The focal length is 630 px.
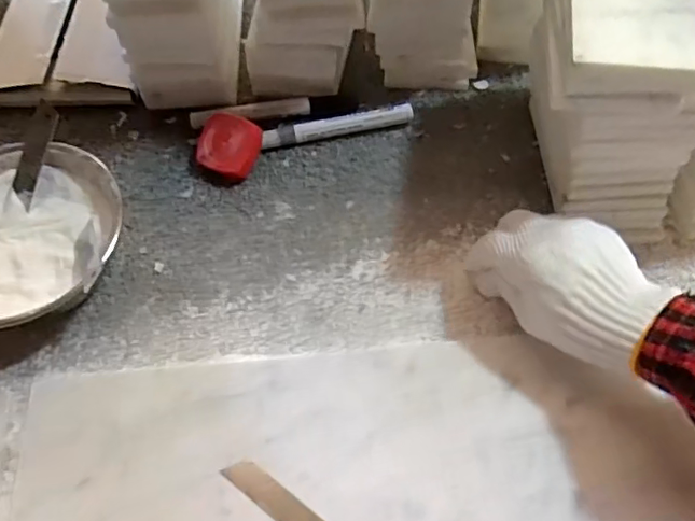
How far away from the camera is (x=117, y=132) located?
0.551 meters

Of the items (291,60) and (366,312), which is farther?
(291,60)

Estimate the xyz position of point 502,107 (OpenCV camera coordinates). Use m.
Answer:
(0.138, -0.136, 0.555)

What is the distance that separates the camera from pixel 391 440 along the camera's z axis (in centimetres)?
40.0

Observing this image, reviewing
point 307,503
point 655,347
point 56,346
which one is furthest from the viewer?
point 56,346

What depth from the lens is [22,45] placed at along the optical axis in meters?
0.575

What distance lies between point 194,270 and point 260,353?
8.8cm

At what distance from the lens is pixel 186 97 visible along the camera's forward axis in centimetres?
54.5

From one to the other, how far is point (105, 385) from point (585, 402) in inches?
12.59

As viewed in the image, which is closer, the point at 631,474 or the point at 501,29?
the point at 631,474

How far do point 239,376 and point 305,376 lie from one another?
45 mm

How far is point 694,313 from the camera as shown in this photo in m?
0.348

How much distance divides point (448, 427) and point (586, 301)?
118mm

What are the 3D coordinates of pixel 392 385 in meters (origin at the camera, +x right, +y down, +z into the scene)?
(0.030, 0.084, 0.418)

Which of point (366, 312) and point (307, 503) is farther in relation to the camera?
point (366, 312)

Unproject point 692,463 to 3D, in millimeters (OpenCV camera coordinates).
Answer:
(214, 126, 385)

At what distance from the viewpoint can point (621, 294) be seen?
371 mm

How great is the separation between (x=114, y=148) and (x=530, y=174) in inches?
13.85

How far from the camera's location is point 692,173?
0.462 m

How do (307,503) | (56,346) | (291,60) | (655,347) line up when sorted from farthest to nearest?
(291,60)
(56,346)
(307,503)
(655,347)

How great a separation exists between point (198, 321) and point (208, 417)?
0.250ft

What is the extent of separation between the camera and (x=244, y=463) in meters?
0.400

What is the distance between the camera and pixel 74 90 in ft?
1.783
